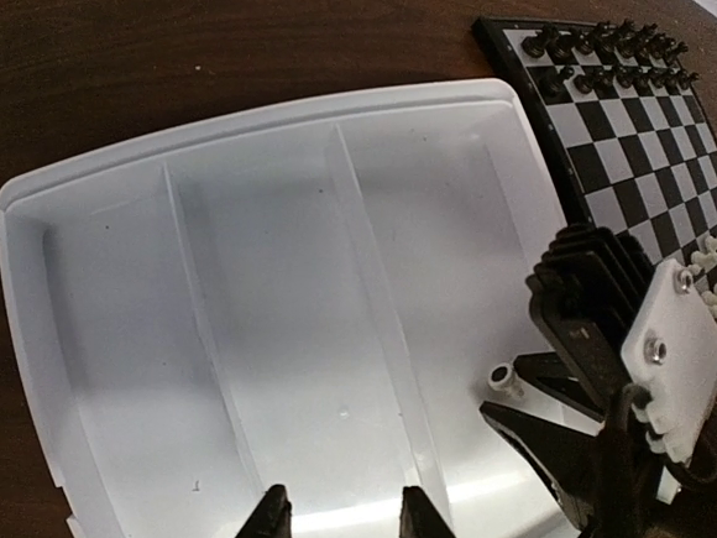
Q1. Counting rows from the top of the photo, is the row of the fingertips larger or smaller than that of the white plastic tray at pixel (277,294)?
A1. larger

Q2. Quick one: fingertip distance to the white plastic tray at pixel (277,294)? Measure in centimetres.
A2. roughly 12.1 cm

